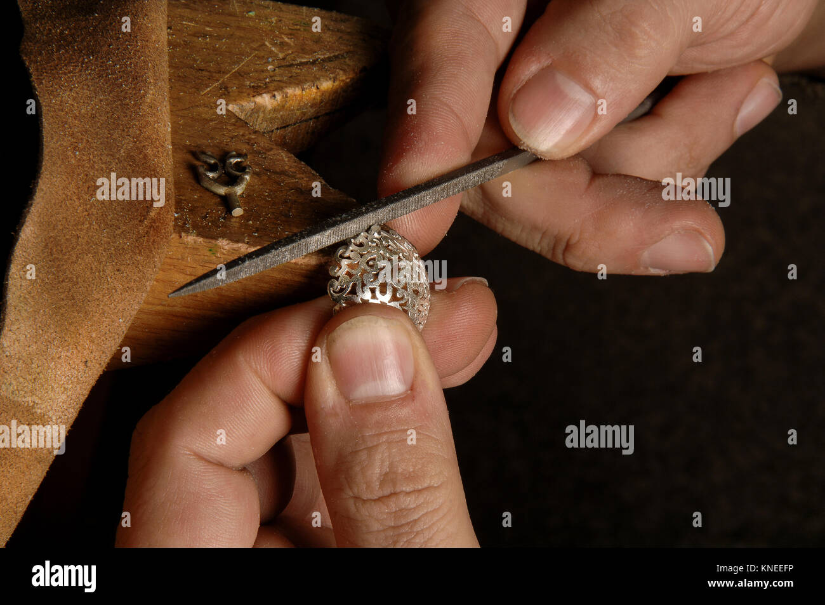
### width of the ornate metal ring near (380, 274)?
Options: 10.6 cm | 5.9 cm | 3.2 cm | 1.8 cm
1.8 cm

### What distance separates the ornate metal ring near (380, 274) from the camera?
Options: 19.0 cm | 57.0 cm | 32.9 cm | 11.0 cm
19.0 cm

